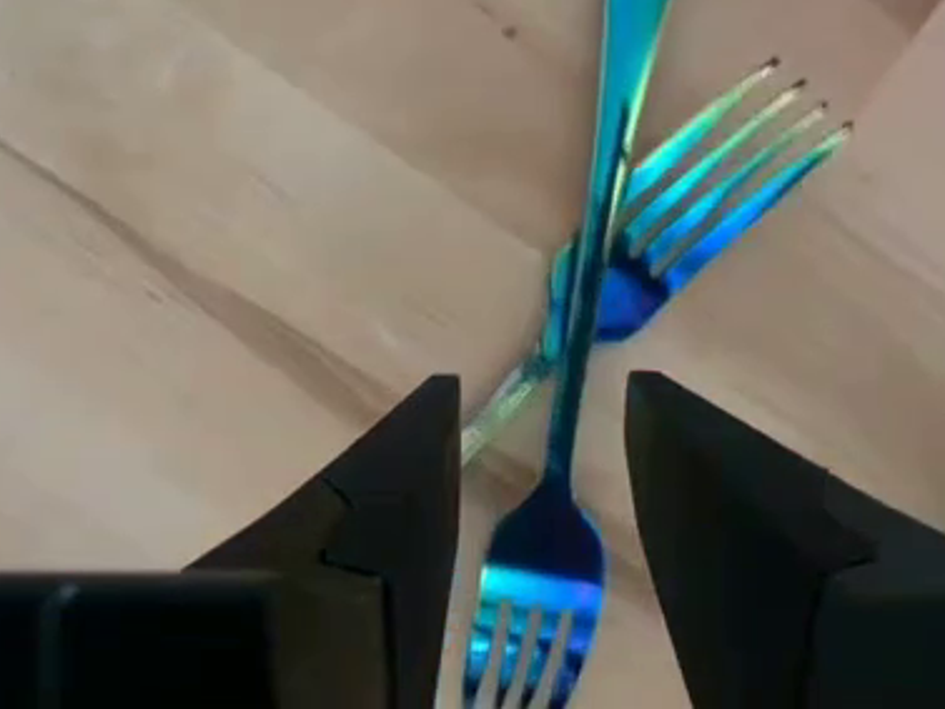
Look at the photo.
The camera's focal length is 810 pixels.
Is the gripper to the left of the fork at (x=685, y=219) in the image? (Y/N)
Y

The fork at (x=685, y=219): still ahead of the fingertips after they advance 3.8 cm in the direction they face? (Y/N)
Y

